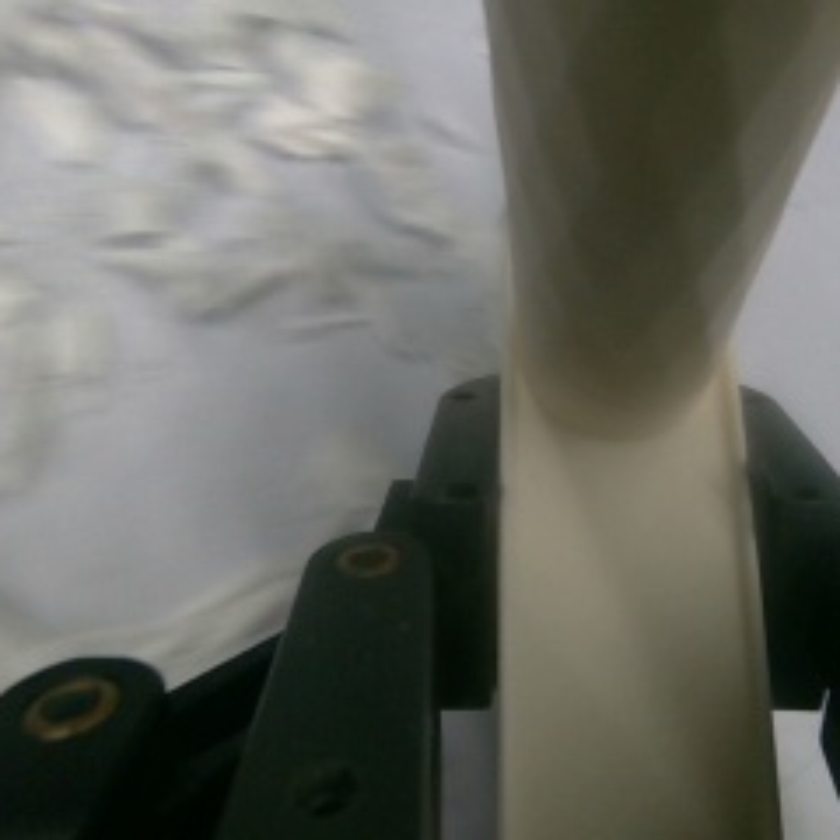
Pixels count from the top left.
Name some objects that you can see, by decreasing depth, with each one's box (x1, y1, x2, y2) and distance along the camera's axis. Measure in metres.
1. white plastic piece: [360, 140, 455, 242], 0.173 m
2. white plastic piece: [245, 98, 357, 161], 0.167 m
3. white plastic piece: [10, 77, 102, 164], 0.147 m
4. white plastic piece: [497, 364, 780, 840], 0.091 m

